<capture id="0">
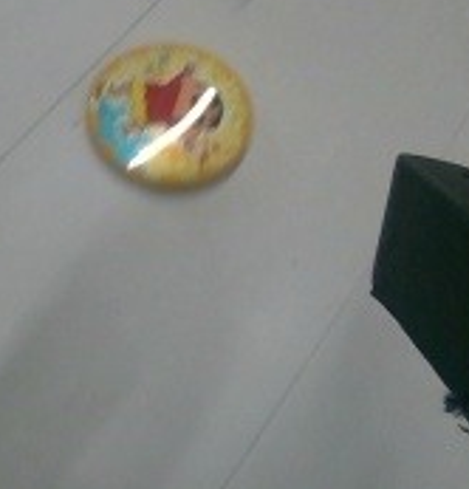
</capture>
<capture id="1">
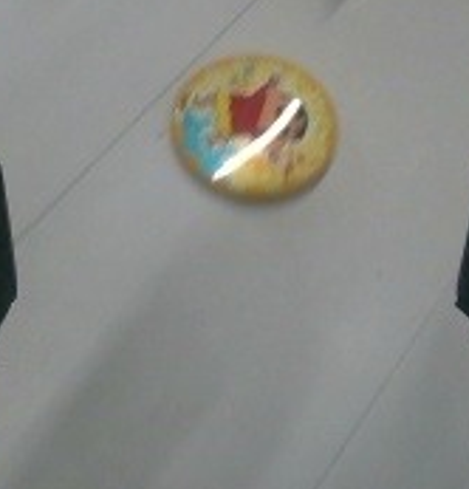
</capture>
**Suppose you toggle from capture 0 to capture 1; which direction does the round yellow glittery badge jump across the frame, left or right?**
right

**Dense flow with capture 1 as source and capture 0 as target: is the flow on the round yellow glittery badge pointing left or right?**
left

